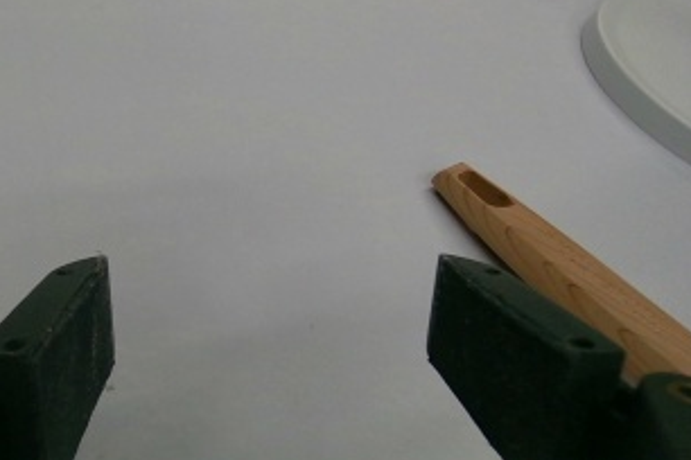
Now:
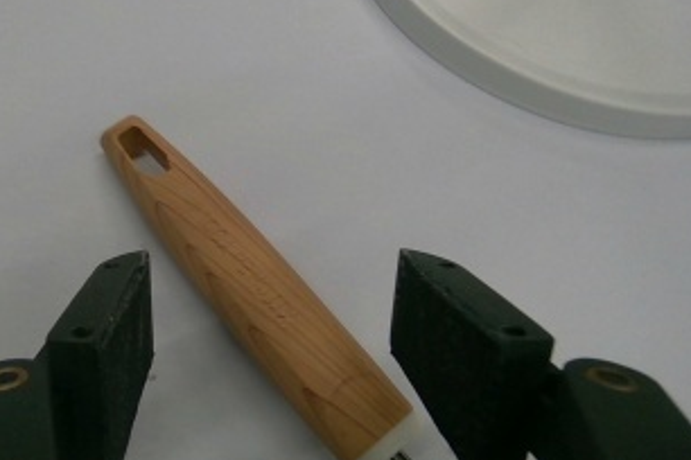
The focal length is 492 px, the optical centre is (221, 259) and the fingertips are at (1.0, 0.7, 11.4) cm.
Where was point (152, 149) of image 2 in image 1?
[487, 189]
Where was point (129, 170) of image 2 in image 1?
[474, 201]
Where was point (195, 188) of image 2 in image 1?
[540, 221]
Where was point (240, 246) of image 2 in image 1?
[598, 269]
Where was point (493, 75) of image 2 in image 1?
out of view
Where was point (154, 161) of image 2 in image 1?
[496, 197]
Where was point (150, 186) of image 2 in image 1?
[498, 214]
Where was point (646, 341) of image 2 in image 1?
out of view
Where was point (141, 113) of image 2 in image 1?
[468, 163]
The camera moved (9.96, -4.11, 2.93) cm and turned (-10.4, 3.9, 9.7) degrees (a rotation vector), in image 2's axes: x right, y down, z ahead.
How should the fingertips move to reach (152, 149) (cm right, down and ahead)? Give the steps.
Same point in image 1: (487, 189)
Lens distortion: small
With the camera's turn undone = (487, 189) rotated by (10.4, -3.9, -9.7) degrees = (434, 56)
Parallax in x = 434 - 152 = 282 px
Pixels from centre = 434 - 221 = 213 px
Depth = (focal length * move right - pixels from centre * move ahead) / parallax = (492 * 9.96 - 213 * 2.93) / 282 = (4900.32 - 624.09) / 282 = 4276.23 / 282 = 15.2 cm
Right of the camera = (x - centre x) * depth / focal length = (152 - 221) * 15.2 / 492 = -2.1 cm
Down from the camera = (y - centre y) * depth / focal length = (149 - 259) * 15.2 / 492 = -3.4 cm
From the fingertips = (right, down, depth) - fingertips = (-2.1, -3.4, 15.2) - (1.0, 0.7, 11.4) = (-3.1, -4.1, 3.8) cm
Is that point where the fingertips would close? no
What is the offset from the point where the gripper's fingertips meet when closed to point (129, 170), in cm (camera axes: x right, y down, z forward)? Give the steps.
Same point in image 1: (474, 201)
Lens distortion: small
With the camera's turn undone = (474, 201) rotated by (10.4, -3.9, -9.7) degrees = (423, 71)
Parallax in x = 423 - 129 = 294 px
Pixels from centre = 423 - 221 = 202 px
Depth = (focal length * move right - pixels from centre * move ahead) / parallax = (492 * 9.96 - 202 * 2.93) / 294 = (4900.32 - 591.86) / 294 = 4308.46 / 294 = 14.7 cm
Right of the camera = (x - centre x) * depth / focal length = (129 - 221) * 14.7 / 492 = -2.7 cm
Down from the camera = (y - centre y) * depth / focal length = (170 - 259) * 14.7 / 492 = -2.7 cm
From the fingertips = (right, down, depth) - fingertips = (-2.7, -2.7, 14.7) - (1.0, 0.7, 11.4) = (-3.7, -3.4, 3.3) cm
Is that point where the fingertips would close? no
